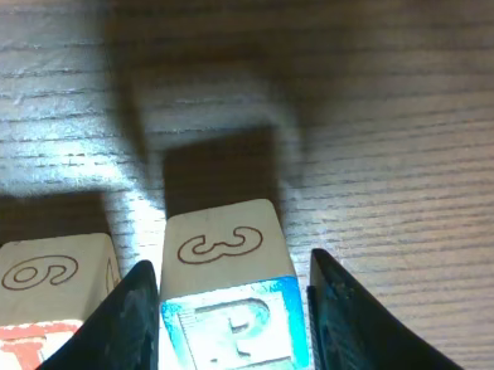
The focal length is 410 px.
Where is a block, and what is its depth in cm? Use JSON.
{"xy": [232, 312], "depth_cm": 8.8}
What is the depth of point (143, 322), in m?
0.077
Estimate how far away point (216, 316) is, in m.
0.088
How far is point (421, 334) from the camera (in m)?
0.138
